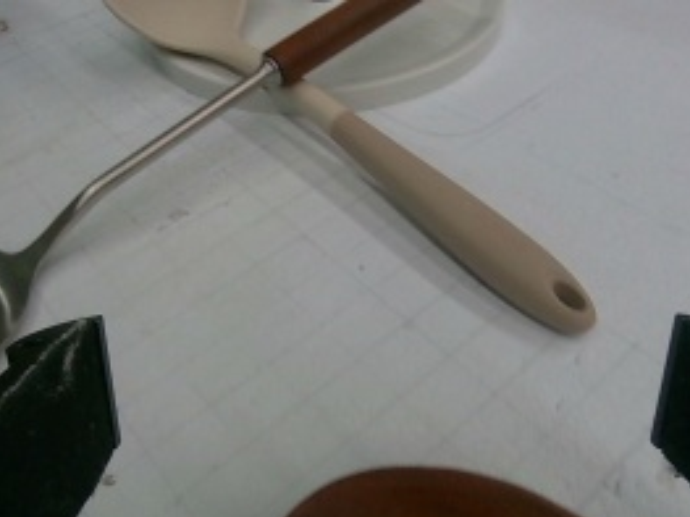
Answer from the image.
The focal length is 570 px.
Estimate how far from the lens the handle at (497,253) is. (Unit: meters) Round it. 0.20 m
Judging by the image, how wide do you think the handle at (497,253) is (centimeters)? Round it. 2 cm
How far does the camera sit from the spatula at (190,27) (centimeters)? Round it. 30 cm
